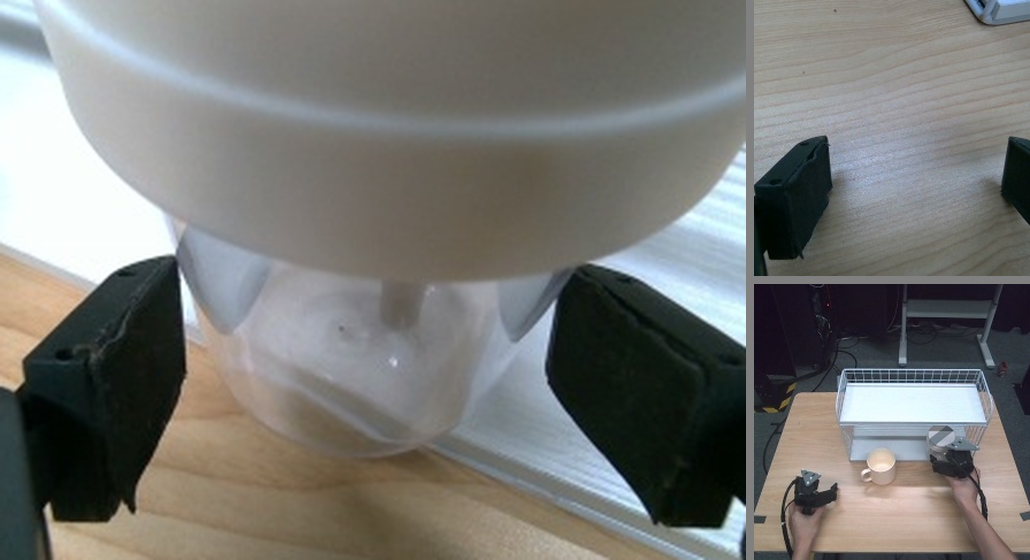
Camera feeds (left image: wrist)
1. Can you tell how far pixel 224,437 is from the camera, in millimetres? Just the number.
142
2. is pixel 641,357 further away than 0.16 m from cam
No
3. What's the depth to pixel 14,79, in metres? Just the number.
0.196
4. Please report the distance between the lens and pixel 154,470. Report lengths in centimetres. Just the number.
13.6
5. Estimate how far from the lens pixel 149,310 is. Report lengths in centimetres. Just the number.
8.1
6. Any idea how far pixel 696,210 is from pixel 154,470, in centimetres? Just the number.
18.0
